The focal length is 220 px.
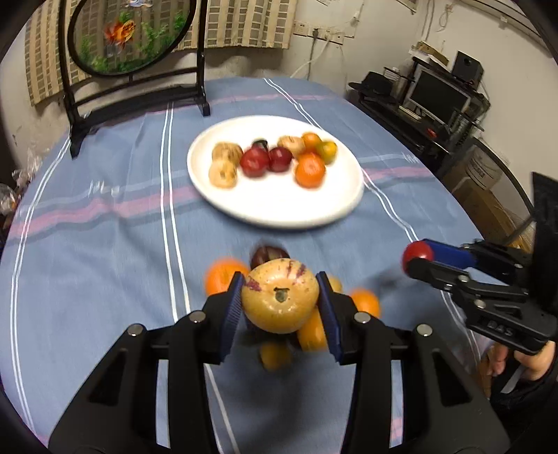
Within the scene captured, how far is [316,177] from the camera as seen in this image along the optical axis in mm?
283

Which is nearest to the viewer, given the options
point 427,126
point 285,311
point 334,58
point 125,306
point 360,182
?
point 285,311

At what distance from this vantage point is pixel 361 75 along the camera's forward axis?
3.741 ft

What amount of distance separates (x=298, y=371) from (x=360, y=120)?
0.553 m

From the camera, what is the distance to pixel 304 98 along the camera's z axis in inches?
20.23

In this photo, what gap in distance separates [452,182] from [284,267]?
1315 millimetres

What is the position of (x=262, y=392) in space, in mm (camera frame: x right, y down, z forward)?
(-14, 147, 142)

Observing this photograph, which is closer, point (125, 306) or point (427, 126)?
point (125, 306)

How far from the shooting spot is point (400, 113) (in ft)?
2.981

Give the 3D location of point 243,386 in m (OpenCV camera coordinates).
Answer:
(-0.030, 0.142, 0.144)

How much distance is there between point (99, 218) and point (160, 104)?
34.1cm

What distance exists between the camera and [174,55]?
0.718 m

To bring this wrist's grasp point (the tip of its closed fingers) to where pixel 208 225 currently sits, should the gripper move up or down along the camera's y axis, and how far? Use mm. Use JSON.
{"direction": "up", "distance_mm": 30}

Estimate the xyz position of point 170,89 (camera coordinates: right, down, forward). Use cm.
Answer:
(-26.1, -31.6, 39.4)

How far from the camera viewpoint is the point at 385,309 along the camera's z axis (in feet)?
0.668

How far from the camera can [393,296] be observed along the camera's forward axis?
0.214 m

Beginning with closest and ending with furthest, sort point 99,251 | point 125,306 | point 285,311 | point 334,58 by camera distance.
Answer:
point 285,311, point 125,306, point 99,251, point 334,58

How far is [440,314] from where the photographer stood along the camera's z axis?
20.1 cm

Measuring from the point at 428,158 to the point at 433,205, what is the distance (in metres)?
0.783

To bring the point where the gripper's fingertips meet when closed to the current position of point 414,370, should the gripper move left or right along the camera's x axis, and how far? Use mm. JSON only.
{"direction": "right", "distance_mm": 48}

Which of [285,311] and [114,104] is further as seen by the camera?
[114,104]

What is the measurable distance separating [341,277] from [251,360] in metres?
0.128

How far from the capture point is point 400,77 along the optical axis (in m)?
1.007

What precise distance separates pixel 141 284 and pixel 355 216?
0.275 metres

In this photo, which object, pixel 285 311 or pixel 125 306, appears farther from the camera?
pixel 125 306

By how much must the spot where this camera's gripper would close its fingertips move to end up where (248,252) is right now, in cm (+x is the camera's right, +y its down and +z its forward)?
(-3.3, -0.2, 10.2)

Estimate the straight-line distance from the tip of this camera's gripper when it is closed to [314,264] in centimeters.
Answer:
10.8
